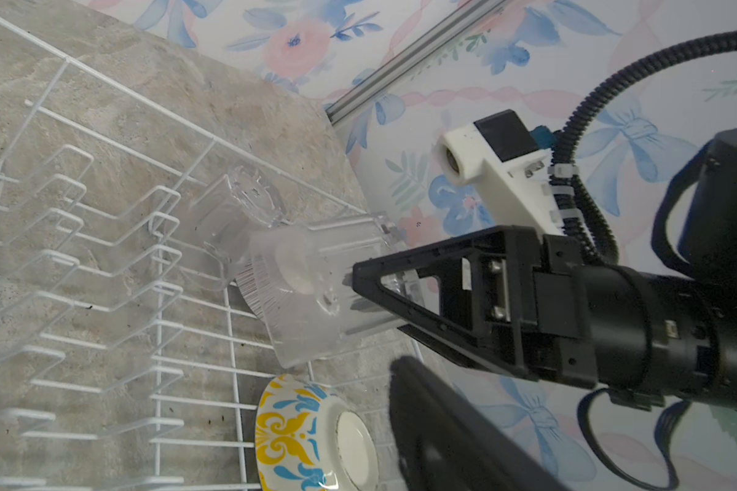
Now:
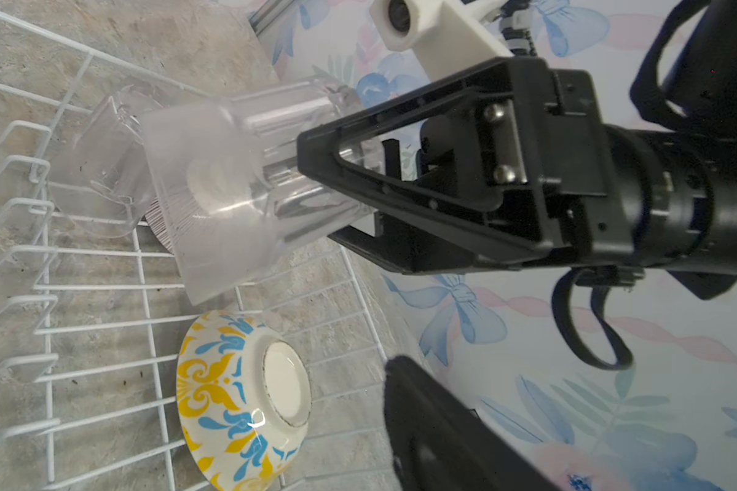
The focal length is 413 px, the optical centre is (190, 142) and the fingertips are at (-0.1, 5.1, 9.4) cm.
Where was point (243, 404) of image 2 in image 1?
[316, 460]
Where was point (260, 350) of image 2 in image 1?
[333, 415]
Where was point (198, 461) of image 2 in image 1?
out of view
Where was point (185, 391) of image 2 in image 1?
[263, 440]
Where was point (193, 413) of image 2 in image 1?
[269, 460]
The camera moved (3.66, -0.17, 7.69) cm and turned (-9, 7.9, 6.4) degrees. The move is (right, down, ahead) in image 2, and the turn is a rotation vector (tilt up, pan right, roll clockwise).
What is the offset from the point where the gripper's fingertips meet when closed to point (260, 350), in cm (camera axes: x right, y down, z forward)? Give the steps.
In image 1: (333, 415)
Lens distortion: small, but non-square pixels can throw off triangulation
Depth ≈ 30.3 cm
Right of the camera ≈ 5.2 cm
Down from the camera ≈ 14.3 cm
Offset = (right, down, depth) - fingertips = (5.2, 14.3, 30.3) - (-0.1, 5.1, 9.4) = (5.3, 9.2, 20.9) cm
If I closed now, would that point be between the fingertips? no
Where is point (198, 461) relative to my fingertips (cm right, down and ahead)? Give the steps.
In image 1: out of view, so can't triangulate
Depth ≈ 28.2 cm
Right of the camera ≈ 0.6 cm
Down from the camera ≈ 20.4 cm
Offset = (right, down, depth) - fingertips = (0.6, 20.4, 28.2) - (-0.1, 5.1, 9.4) = (0.7, 15.3, 18.8) cm
If I closed now, would that point be between the fingertips? no
